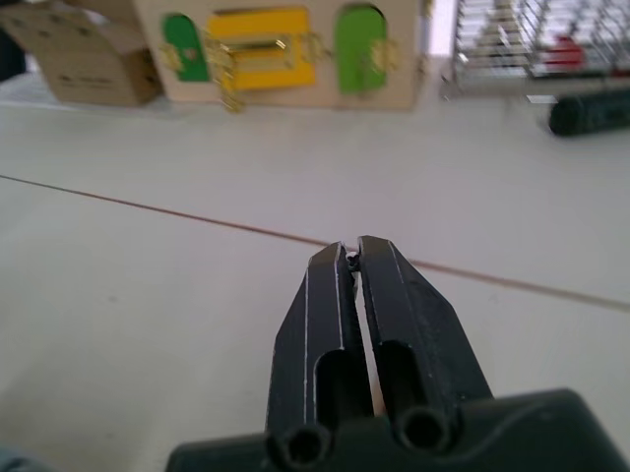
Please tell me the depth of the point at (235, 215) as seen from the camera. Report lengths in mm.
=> Estimated at 243mm.
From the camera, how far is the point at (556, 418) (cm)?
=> Depth: 4.8cm.
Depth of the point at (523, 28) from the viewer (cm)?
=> Approximately 33.4cm.
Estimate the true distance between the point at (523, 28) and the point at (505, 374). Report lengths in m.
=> Approximately 0.312m.
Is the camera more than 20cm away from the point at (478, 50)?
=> yes
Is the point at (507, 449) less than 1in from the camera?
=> no
